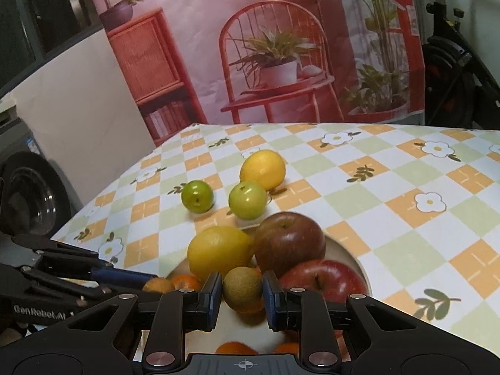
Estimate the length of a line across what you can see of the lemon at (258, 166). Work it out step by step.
Real span ≈ 5.7 cm
Endpoints: (244, 161), (285, 176)
Span in pixels = √((285 − 244)² + (176 − 161)²) = 44 px
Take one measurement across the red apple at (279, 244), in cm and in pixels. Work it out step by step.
Real span ≈ 5.8 cm
Endpoints: (255, 256), (318, 226)
Span in pixels = √((318 − 255)² + (256 − 226)²) = 70 px
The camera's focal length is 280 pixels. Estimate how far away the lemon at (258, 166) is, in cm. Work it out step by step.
Distance = focal length × real span ÷ span in pixels = 280 × 5.7 ÷ 44 = 36.3 cm
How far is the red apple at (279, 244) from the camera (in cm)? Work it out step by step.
Distance = focal length × real span ÷ span in pixels = 280 × 5.8 ÷ 70 = 23.2 cm
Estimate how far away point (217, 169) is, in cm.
48.5
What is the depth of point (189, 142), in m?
0.652
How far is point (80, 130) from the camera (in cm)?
114.0
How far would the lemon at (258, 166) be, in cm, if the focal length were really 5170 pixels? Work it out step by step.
Distance = focal length × real span ÷ span in pixels = 5170 × 5.7 ÷ 44 = 669.8 cm
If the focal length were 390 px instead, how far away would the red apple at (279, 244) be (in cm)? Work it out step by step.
Distance = focal length × real span ÷ span in pixels = 390 × 5.8 ÷ 70 = 32.3 cm
